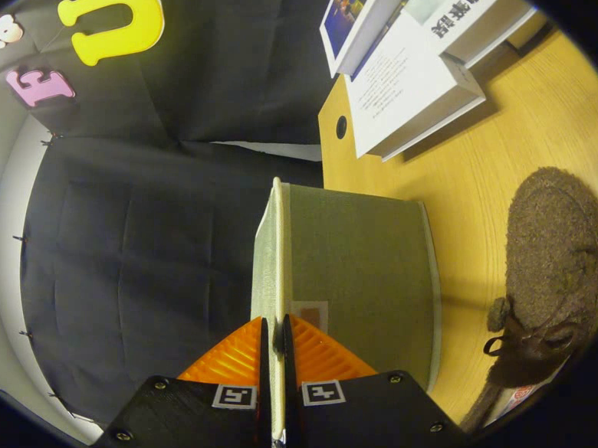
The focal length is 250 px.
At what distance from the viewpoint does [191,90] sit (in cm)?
62.7

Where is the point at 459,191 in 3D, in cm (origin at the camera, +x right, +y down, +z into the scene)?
(16.0, -3.5, 21.1)

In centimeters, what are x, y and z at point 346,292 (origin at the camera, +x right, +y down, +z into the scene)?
(3.9, 6.3, 19.3)

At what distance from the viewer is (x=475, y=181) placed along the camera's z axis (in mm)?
189

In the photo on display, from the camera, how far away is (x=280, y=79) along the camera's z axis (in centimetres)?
58.4

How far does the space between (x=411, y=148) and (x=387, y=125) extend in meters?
0.091

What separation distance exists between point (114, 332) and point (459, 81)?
3.931ft

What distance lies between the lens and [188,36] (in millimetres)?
394

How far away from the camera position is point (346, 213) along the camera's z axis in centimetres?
22.4

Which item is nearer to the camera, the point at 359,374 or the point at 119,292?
the point at 359,374

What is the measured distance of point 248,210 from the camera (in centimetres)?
94.2

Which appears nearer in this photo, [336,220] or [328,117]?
[336,220]

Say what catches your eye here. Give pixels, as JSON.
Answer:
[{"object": "box lid", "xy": [268, 253]}, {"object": "brown shoe", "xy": [552, 268]}]

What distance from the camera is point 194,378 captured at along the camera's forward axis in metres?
0.074

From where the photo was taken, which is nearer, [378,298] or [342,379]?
[342,379]

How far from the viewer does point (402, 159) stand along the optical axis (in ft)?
1.011

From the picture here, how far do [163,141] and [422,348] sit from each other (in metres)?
1.143

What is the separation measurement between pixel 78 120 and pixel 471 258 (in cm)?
136.1
